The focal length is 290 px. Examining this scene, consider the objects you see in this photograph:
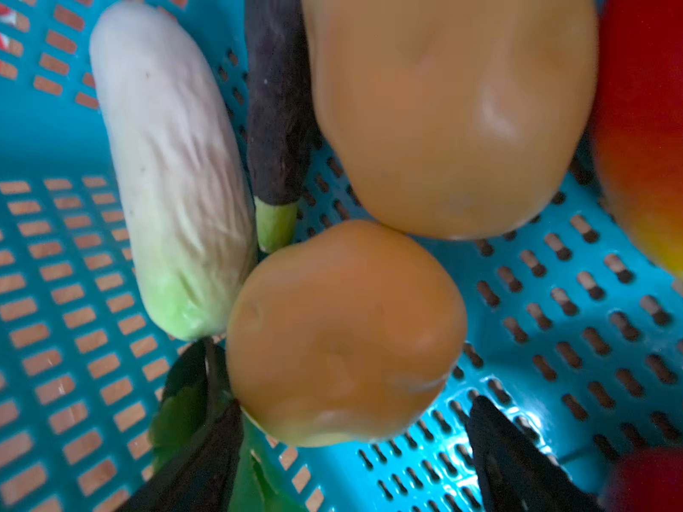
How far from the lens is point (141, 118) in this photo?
4.28 inches

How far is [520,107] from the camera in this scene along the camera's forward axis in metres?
0.06

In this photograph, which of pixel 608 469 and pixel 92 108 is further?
pixel 92 108

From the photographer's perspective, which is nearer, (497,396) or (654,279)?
(654,279)

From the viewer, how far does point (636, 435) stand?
0.09 meters

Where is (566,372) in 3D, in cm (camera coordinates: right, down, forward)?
(7.8, 3.8, 9.6)

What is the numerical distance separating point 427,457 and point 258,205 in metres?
0.12

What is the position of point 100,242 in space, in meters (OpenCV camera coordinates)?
(-0.111, -0.006, 0.140)

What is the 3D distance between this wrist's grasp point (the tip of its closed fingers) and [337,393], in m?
0.02

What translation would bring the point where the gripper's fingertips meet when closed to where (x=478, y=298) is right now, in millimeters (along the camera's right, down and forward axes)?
(47, -33, 10)

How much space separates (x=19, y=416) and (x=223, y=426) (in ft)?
0.24

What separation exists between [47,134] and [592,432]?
0.835 ft

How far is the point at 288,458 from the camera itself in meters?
0.14

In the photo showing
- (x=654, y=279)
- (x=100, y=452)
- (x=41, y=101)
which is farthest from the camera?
(x=41, y=101)

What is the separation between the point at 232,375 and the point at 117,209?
0.12 metres

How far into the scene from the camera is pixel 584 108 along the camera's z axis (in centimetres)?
5.9

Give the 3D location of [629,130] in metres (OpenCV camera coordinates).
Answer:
(0.061, -0.025, 0.056)

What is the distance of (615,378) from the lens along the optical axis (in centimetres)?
9.0

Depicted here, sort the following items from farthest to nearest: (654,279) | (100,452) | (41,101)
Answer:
(41,101) > (100,452) > (654,279)

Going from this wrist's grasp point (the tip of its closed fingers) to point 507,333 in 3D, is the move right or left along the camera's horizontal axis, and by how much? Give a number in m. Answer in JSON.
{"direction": "right", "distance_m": 0.057}

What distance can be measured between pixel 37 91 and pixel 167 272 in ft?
0.34

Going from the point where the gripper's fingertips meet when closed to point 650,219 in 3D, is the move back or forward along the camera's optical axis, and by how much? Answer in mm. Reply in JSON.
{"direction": "back", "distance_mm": 37}

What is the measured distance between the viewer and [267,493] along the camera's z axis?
0.391ft

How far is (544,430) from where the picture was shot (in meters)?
0.10

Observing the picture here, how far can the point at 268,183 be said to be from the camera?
11.3 cm

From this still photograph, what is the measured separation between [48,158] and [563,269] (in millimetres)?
224

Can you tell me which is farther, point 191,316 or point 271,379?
point 191,316
